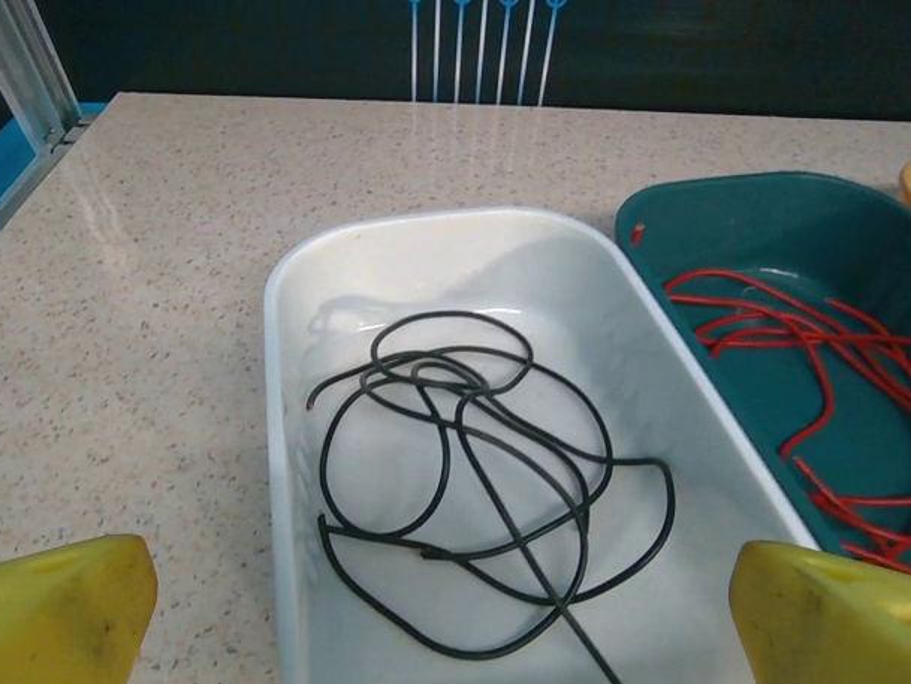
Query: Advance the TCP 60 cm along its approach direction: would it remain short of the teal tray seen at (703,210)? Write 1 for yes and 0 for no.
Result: 0
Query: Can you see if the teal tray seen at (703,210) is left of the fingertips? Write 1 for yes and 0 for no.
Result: 0
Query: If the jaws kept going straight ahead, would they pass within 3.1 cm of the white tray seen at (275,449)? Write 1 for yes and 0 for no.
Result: 0
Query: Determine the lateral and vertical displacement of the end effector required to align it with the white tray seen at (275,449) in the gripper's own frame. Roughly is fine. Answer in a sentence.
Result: The gripper should go 6 cm to the left and 4 cm down.
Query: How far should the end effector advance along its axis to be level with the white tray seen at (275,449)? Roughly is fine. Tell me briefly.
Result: 9 cm from the fingertips.
